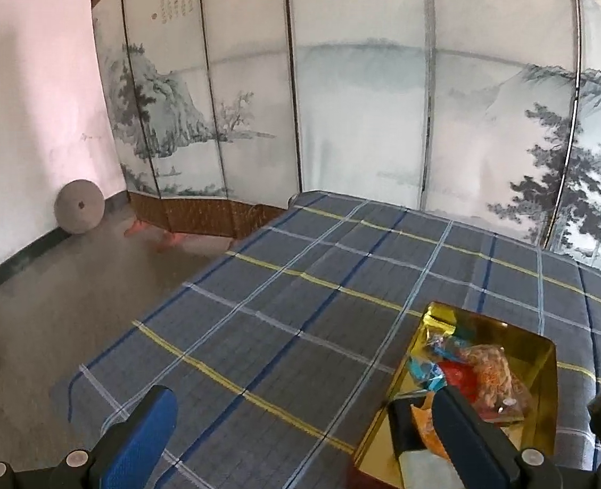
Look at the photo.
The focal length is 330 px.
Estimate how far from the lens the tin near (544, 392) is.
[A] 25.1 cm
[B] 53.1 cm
A
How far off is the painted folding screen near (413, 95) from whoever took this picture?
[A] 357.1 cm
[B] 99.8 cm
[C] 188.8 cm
B
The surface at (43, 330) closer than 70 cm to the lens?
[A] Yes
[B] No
B
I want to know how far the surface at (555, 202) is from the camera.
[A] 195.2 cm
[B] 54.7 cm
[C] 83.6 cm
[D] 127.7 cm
C
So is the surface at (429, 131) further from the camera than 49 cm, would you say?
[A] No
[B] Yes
B
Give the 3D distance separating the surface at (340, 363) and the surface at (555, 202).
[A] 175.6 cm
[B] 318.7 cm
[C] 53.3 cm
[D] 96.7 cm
D
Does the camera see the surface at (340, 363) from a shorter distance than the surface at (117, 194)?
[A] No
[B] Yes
B
